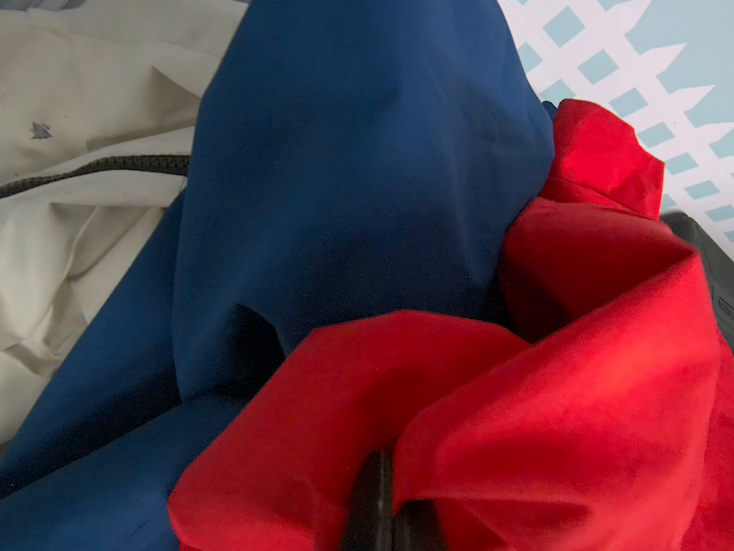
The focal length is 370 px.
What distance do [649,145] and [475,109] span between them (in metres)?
0.427

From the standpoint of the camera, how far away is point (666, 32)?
0.318 meters

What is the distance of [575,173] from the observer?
7.39 inches

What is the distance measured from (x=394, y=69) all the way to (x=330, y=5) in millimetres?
27

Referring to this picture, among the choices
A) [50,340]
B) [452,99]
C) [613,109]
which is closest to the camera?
[452,99]

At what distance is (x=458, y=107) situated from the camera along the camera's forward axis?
0.446 feet

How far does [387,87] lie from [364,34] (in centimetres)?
1.7

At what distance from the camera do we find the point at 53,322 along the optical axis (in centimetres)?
20.2

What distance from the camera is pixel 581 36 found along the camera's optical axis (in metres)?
0.352

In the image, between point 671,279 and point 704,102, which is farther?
point 704,102

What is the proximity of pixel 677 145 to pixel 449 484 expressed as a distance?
0.525 m

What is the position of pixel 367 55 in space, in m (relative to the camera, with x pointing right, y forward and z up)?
(0.001, 0.113, 0.064)

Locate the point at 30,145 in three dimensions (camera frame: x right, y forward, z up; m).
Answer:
(-0.197, 0.229, 0.072)

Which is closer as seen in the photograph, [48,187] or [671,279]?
[671,279]

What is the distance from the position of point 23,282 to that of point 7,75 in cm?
12.7

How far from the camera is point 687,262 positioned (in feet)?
0.299

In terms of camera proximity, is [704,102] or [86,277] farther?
[704,102]

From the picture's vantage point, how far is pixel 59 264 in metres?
0.190

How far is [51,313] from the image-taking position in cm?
19.9

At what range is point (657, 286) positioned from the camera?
0.086 m

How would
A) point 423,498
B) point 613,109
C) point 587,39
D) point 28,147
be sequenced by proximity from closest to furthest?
point 423,498 → point 28,147 → point 587,39 → point 613,109

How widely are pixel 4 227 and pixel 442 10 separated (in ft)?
0.676

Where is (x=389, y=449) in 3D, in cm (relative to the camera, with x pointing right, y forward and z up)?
(0.7, 9.7, -4.3)
